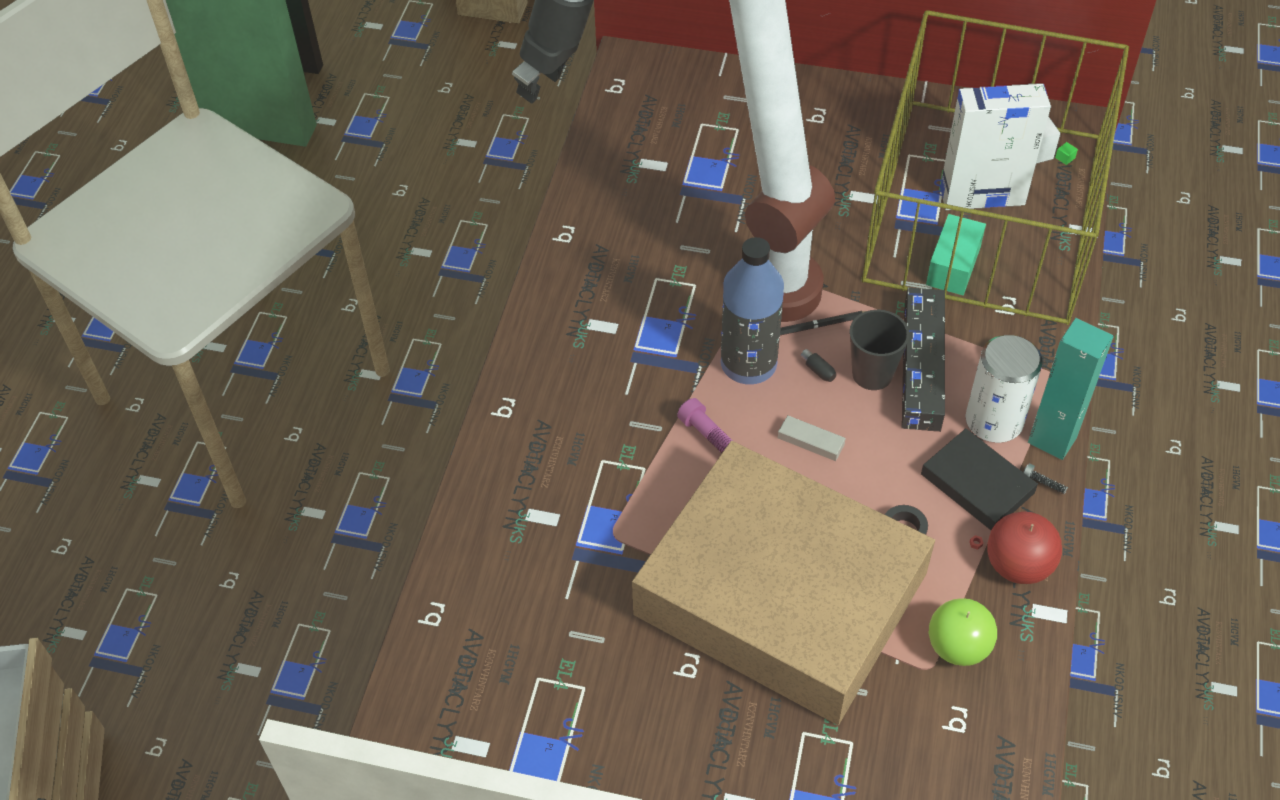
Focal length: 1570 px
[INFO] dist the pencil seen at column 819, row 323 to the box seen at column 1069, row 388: 0.33 m
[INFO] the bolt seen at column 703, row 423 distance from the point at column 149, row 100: 2.20 m
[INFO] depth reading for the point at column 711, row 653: 1.63 m
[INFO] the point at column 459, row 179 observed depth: 3.35 m
